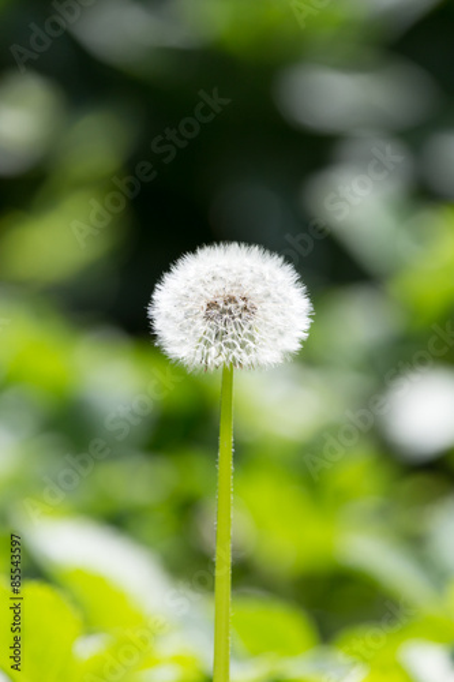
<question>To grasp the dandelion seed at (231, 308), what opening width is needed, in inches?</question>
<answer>1.8</answer>
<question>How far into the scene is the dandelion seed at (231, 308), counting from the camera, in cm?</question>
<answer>41.8</answer>
